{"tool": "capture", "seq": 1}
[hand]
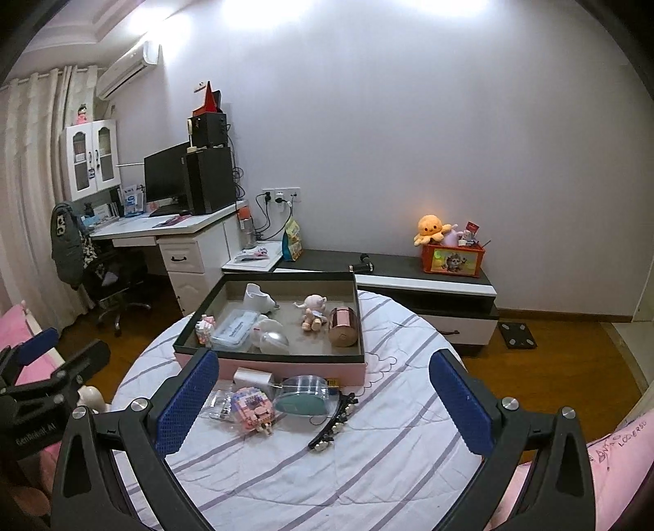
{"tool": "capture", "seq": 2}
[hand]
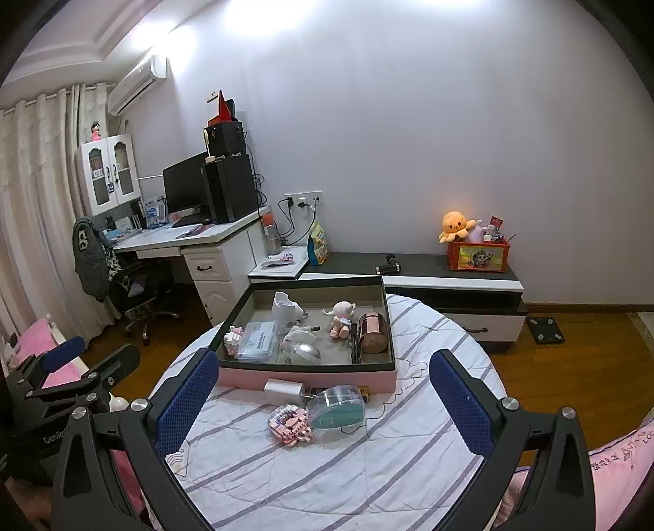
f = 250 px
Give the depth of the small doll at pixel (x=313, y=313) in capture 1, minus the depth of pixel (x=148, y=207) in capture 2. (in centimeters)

-145.5 cm

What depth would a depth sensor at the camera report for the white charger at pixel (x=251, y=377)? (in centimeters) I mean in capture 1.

roughly 30.2 cm

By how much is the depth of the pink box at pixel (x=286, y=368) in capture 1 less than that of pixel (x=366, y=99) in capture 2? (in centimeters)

77.2 cm

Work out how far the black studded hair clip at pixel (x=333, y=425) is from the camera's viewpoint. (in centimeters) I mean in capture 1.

roughly 26.2 cm

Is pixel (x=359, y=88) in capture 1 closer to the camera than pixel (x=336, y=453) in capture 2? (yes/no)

no

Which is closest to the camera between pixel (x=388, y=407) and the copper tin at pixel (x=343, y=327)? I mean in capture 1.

pixel (x=388, y=407)

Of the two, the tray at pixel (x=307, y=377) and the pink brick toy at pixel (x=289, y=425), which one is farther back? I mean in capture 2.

the tray

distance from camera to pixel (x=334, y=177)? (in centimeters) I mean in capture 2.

roughly 135.9 cm

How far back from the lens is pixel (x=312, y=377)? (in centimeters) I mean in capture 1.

roughly 28.6 cm

